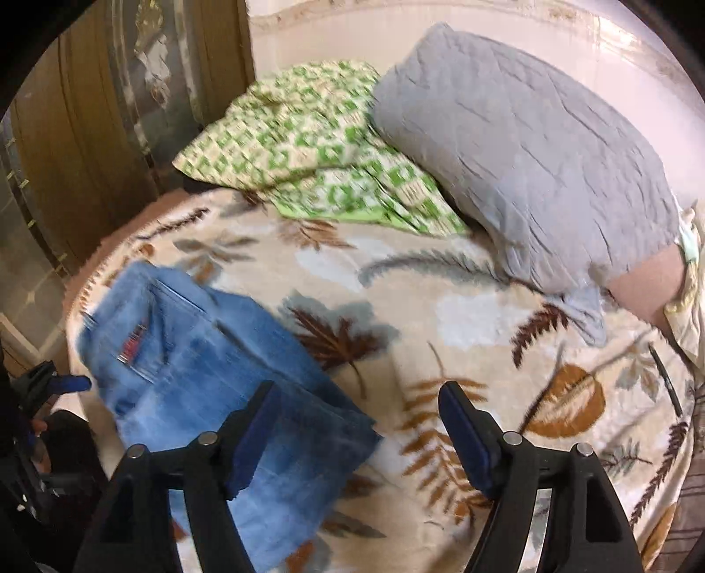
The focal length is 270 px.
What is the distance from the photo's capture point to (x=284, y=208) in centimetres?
44.5

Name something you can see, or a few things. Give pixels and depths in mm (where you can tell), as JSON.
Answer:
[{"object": "pants", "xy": [212, 379], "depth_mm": 190}, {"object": "blanket", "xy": [485, 335], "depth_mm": 297}, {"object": "wooden wardrobe", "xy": [88, 146]}, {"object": "grey pillow", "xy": [520, 163], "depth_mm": 275}, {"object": "green checked pillow", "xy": [317, 146], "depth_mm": 401}]

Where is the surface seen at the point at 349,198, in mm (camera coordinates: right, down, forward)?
(-12, -186, 429)

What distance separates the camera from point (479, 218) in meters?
0.35

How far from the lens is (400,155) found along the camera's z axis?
0.42 meters

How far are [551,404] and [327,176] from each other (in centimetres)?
47.0

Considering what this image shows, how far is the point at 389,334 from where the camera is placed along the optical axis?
0.30 meters

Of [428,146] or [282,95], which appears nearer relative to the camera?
[428,146]

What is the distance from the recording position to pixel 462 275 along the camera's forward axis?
0.35 m

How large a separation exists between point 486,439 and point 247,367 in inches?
7.25

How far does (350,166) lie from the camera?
0.44 meters

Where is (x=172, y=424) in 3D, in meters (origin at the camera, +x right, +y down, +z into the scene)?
(-0.146, 0.091, 0.164)

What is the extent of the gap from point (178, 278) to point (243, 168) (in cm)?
30.5

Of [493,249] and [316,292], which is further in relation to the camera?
[493,249]

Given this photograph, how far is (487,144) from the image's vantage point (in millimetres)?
296

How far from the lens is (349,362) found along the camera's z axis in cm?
28.3

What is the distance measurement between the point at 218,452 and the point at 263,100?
0.74 meters
